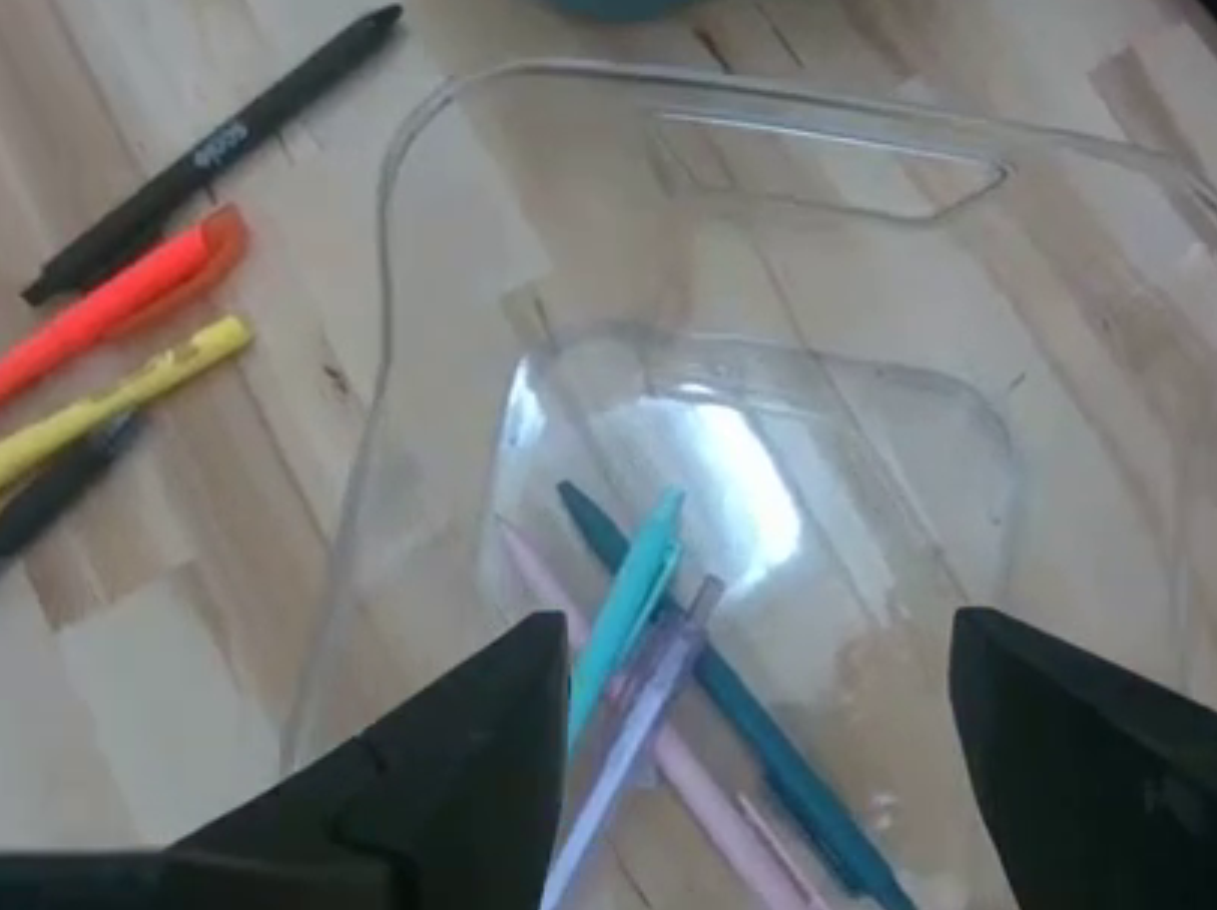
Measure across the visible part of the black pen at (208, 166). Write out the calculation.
Physical span ≈ 14.4 cm
Edges: (34, 305), (401, 14)
Span in the image = sqrt((401 - 34)^2 + (305 - 14)^2) = 468 px
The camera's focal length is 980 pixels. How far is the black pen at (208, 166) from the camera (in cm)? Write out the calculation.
Distance from the camera = focal length * physical span / span in the image = 980 * 14.4 / 468 = 30.2 cm
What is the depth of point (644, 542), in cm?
25.3
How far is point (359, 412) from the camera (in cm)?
28.5
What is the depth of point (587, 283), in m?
0.294
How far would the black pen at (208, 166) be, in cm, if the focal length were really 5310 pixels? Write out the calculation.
Distance from the camera = focal length * physical span / span in the image = 5310 * 14.4 / 468 = 163.4 cm
